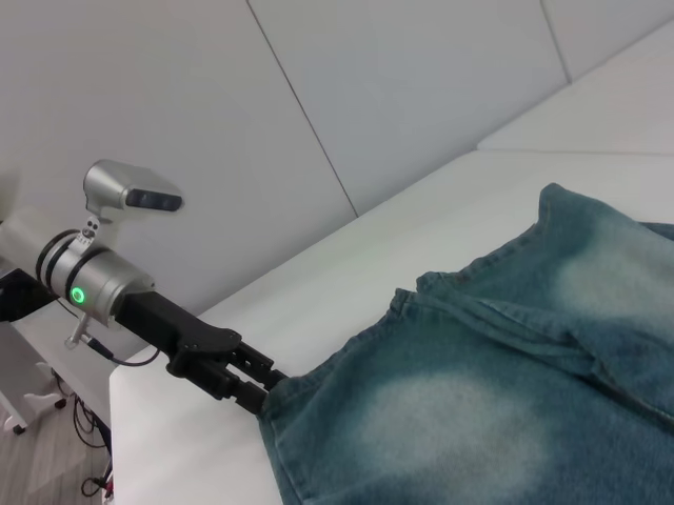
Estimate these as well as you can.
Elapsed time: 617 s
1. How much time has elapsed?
617 seconds have elapsed.
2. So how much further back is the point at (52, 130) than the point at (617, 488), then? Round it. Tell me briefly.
18 inches.
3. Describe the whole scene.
A faded blue denim garment lies on a white surface in front of pale panels. On the left, a silver robot arm with a mounted camera and a glowing green light pinches the garment's edge in its black gripper. Cables and part of the floor show at the lower left.
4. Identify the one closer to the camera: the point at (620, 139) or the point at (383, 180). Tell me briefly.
The point at (620, 139) is closer to the camera.
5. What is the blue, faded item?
It is a piece of denim clothing.
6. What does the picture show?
A robot arm with a black gripper is holding the edge of a blue denim garment on a white table.
